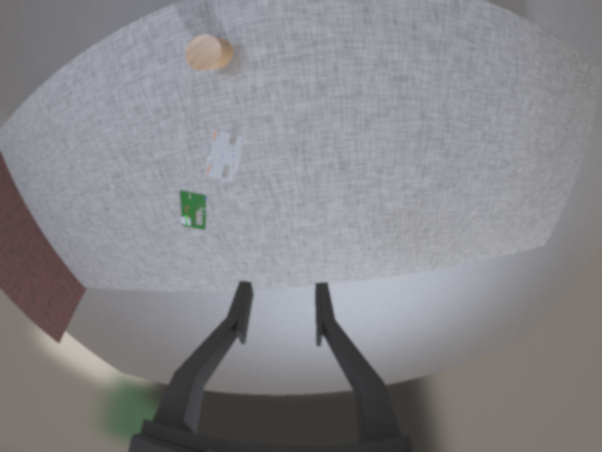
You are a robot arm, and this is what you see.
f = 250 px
Give me the depth of the card at pixel <223, 154>.
1) 25.3 inches 2) 14.7 inches
2) 14.7 inches
Please tell me the depth of the point at <485, 201> as seen from the camera.
1) 17.3 inches 2) 37.5 inches 3) 3.7 inches 4) 8.0 inches
1) 17.3 inches
How far away from the viewer does the point at <293, 299> sit?
1) 37.9 inches 2) 67.0 inches
2) 67.0 inches
Work out how far the cylinder at pixel <208, 52> is from the camera's viewpoint.
1) 3.3 inches 2) 8.8 inches 3) 5.4 inches 4) 14.4 inches
2) 8.8 inches
Pick the farther one: the point at <173, 75> or the point at <313, 312>.
1) the point at <313, 312> 2) the point at <173, 75>
1) the point at <313, 312>
depth of the point at <239, 88>
1) 43.2 inches 2) 12.2 inches 3) 23.0 inches 4) 6.5 inches
2) 12.2 inches
